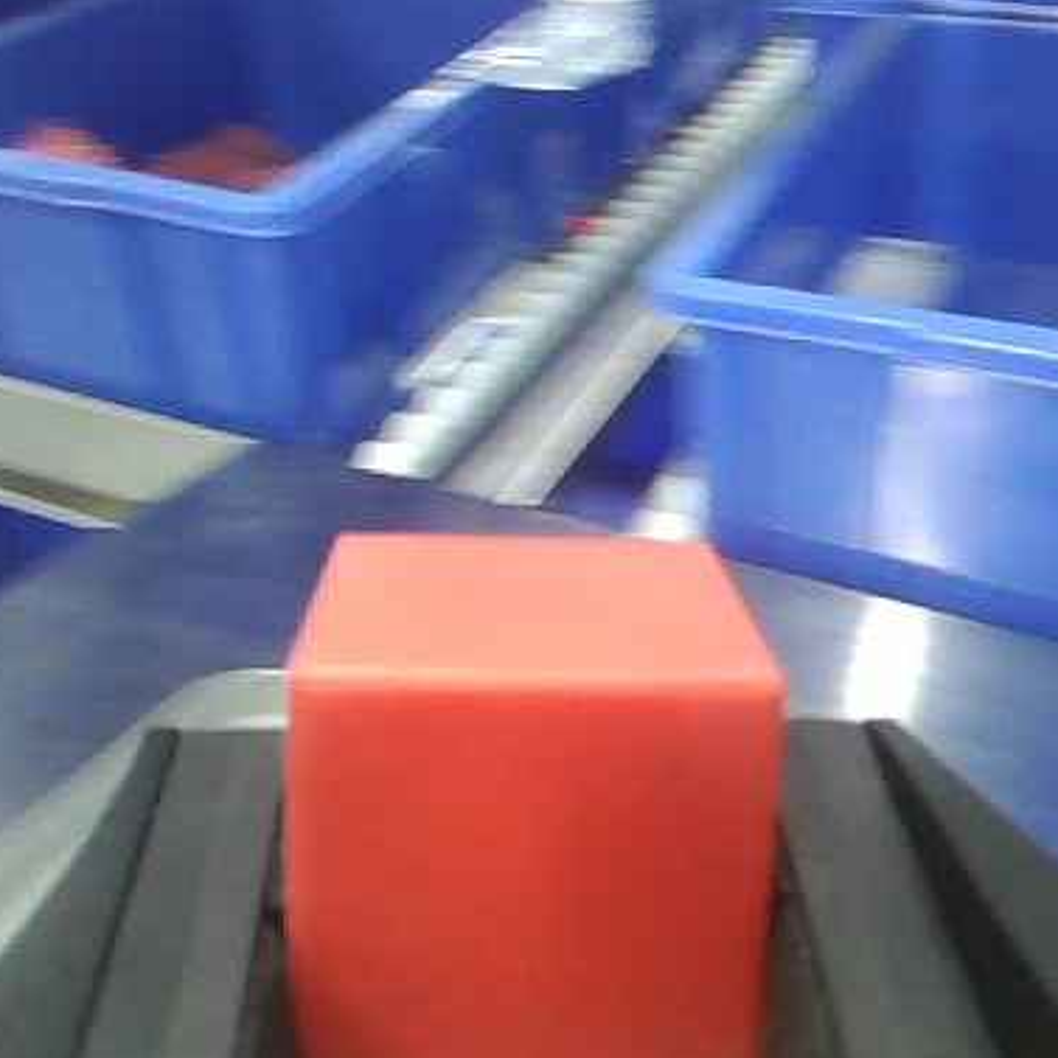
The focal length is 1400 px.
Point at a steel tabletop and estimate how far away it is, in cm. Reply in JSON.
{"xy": [43, 655], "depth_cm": 57.0}
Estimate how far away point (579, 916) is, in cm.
10.0
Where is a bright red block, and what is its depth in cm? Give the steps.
Position in the image: (529, 823)
Endpoints: (284, 847), (778, 847)
Apparent size = 778 - 284 = 494 px
Physical size ≈ 3.5 cm
Depth = focal length * physical size / apparent size = 1400 * 3.5 / 494 = 9.9 cm
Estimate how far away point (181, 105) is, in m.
1.041
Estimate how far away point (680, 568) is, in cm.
11.7
